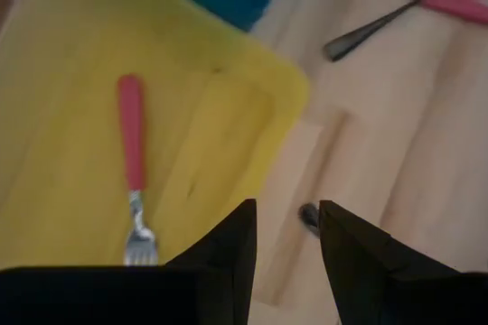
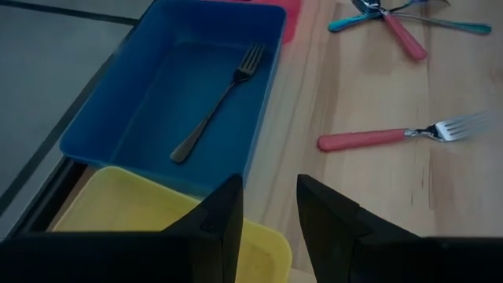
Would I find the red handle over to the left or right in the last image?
right
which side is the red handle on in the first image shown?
left
